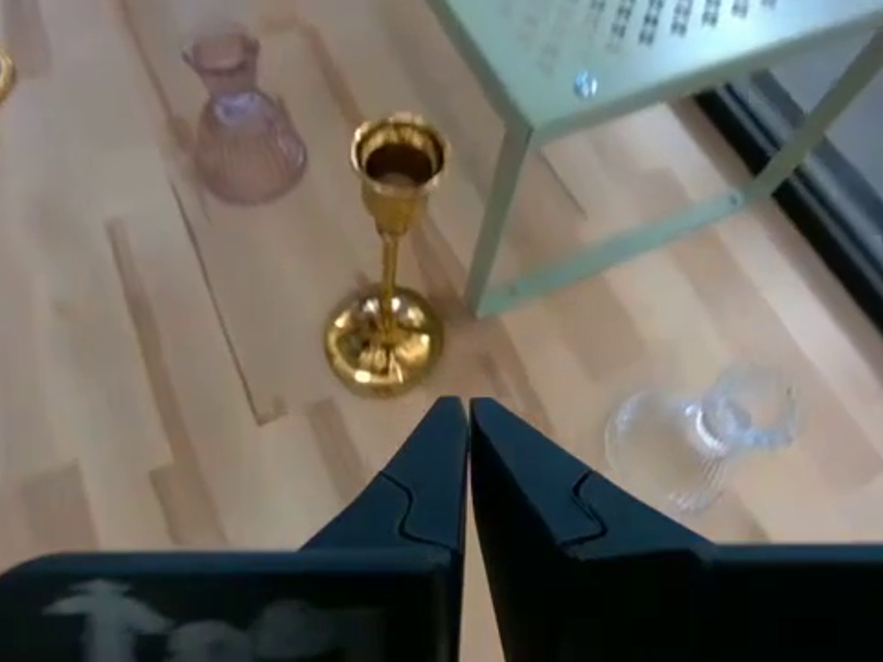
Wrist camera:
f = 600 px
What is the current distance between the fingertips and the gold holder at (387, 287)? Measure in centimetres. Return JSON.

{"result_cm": 17.0}

